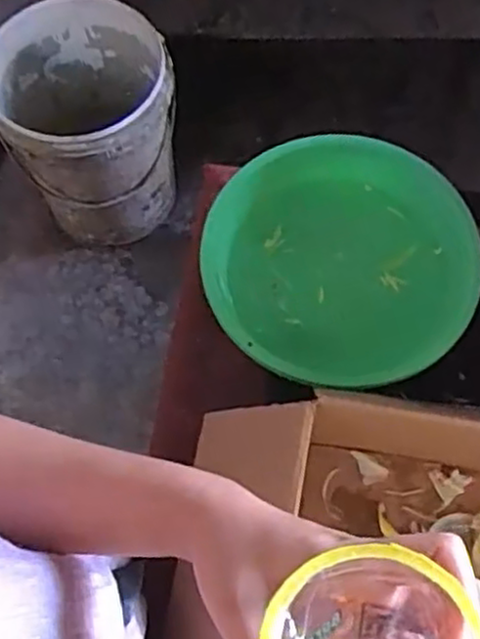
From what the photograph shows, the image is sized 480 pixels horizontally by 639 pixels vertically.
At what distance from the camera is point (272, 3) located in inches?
53.55

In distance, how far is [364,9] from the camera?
138.4 centimetres

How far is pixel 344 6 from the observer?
53.41 inches

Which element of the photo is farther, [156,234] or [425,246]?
[156,234]

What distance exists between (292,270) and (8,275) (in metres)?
0.93

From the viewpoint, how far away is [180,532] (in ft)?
1.05

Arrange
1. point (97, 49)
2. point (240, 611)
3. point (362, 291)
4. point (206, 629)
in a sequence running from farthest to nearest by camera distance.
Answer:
point (97, 49) → point (362, 291) → point (206, 629) → point (240, 611)

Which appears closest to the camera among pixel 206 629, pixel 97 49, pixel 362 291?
pixel 206 629

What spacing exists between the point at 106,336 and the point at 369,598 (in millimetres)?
1199

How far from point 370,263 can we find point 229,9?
881 millimetres

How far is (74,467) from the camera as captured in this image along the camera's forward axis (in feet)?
1.11

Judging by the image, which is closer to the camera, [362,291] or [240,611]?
[240,611]

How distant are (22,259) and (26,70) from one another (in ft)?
1.17

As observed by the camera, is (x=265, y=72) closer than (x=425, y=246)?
No

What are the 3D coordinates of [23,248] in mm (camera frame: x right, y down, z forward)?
(-434, -142, 1448)

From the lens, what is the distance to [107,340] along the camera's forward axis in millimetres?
1415

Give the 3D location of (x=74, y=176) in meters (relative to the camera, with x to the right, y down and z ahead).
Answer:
(-0.281, -0.243, 1.233)

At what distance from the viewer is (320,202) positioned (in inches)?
26.25

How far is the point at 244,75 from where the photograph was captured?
144.1cm

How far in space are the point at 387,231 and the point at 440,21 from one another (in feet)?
2.97

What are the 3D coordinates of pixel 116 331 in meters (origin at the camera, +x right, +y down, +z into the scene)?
(-0.244, 0.025, 1.420)

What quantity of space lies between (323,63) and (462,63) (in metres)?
0.27

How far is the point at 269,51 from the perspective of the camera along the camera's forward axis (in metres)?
1.40
